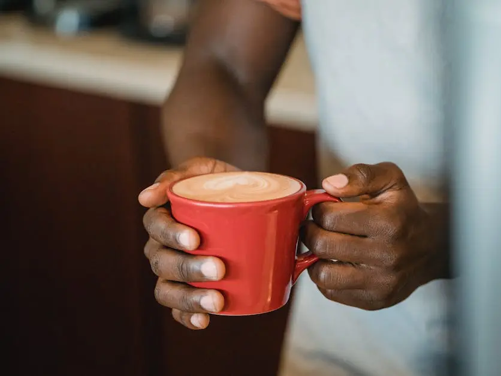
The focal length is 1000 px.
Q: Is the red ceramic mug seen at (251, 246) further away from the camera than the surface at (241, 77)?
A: No
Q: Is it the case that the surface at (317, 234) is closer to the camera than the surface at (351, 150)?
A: Yes
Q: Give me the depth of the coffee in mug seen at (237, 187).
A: Roughly 65.4cm
